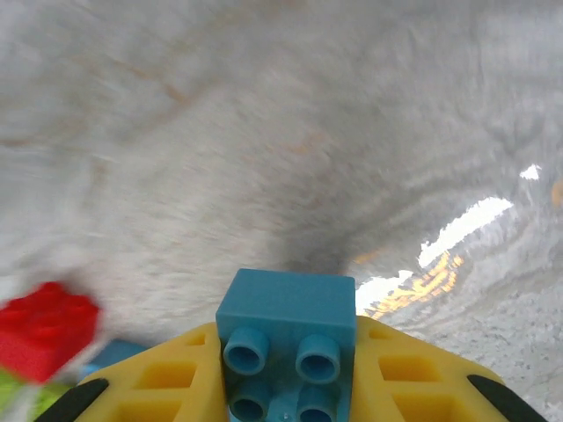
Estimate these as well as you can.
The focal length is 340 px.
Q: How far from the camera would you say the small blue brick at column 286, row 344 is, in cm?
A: Close to 7.6 centimeters.
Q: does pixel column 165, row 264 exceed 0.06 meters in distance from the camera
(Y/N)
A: Y
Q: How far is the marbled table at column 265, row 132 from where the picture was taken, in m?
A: The camera is 0.124 meters from the marbled table at column 265, row 132.
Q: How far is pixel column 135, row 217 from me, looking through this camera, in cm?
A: Close to 14.4 centimeters.
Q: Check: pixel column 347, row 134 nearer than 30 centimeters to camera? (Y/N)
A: Y
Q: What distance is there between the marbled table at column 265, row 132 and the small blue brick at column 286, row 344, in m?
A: Just about 0.076 meters.
